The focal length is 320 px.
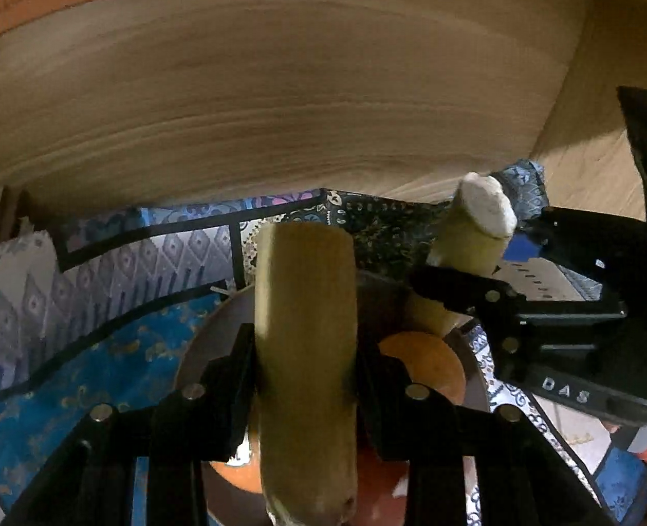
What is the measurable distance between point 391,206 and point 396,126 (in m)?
0.07

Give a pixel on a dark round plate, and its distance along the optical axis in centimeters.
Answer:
[199,357], 16.7 centimeters

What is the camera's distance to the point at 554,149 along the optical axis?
0.993 feet

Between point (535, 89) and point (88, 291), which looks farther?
point (535, 89)

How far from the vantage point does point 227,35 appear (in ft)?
0.40

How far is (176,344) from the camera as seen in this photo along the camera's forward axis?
0.19m

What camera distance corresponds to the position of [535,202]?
33.6 centimetres

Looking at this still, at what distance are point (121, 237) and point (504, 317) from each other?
0.19 meters

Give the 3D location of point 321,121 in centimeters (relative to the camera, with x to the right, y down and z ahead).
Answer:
(0.0, -9.2, 19.2)

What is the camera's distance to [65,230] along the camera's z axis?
0.366 feet

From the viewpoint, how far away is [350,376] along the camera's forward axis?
0.10 metres

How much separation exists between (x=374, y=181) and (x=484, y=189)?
5.36 inches

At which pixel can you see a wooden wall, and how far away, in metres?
(281, 90), 0.163 metres

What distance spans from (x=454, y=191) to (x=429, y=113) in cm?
11.2

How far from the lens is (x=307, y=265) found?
10.7 centimetres

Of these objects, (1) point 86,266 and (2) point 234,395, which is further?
(1) point 86,266

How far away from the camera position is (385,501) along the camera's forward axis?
0.11m

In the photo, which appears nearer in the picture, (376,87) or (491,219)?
(491,219)

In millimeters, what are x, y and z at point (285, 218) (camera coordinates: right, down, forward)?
(-27, -31, 219)
